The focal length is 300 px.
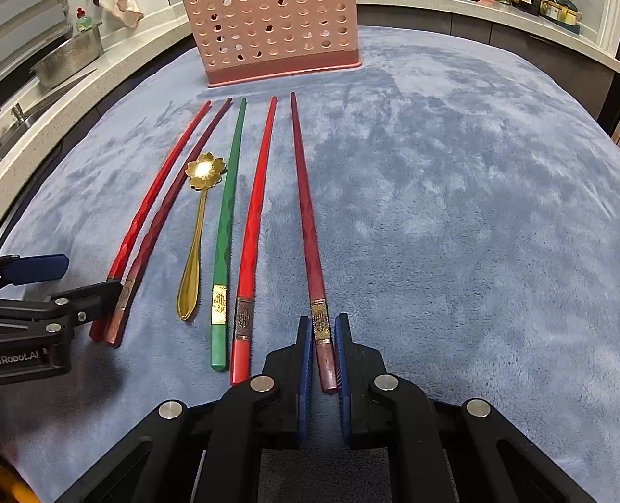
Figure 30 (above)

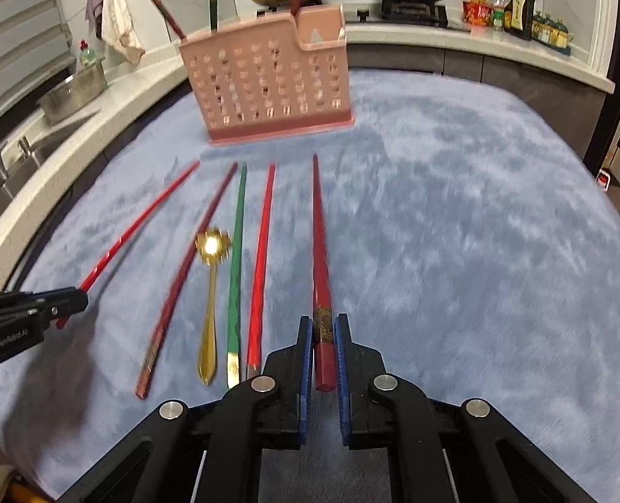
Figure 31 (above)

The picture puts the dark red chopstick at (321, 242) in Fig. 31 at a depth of 20 centimetres.
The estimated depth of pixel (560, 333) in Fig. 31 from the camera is 13 centimetres.
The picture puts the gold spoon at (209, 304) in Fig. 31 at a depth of 19 centimetres.
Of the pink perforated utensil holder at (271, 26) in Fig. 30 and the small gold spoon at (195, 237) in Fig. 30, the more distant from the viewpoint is the pink perforated utensil holder.
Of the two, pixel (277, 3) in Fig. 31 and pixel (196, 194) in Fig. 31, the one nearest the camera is pixel (196, 194) in Fig. 31.
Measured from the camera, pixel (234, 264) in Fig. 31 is 21 centimetres away.
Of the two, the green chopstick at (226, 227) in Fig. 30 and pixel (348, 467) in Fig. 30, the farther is the green chopstick at (226, 227) in Fig. 30.
